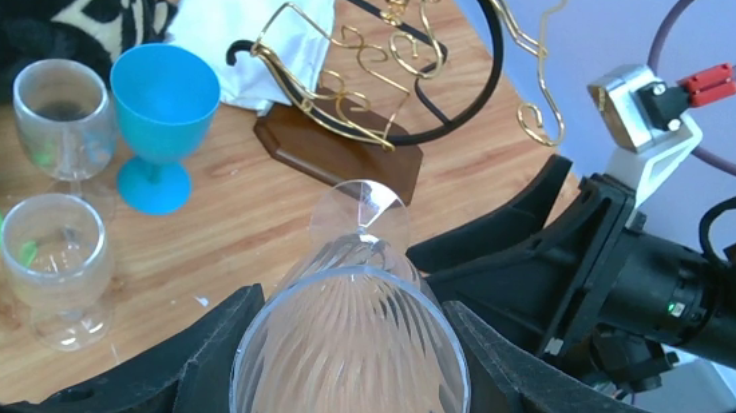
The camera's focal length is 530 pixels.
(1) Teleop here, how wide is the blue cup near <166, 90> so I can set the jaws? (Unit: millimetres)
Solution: 72
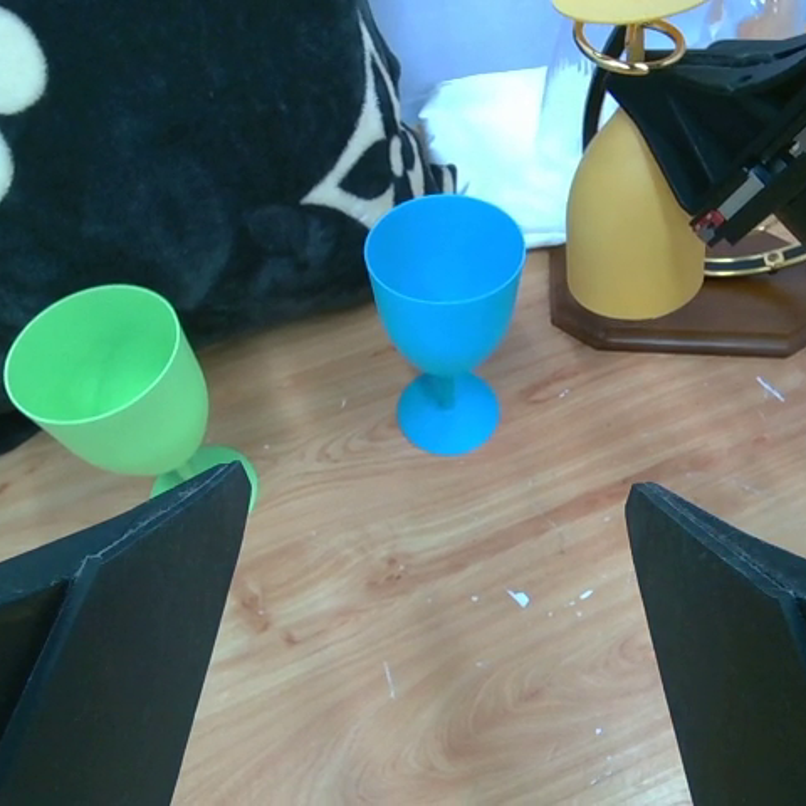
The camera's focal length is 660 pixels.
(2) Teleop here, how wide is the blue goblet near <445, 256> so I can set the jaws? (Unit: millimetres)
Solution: 69
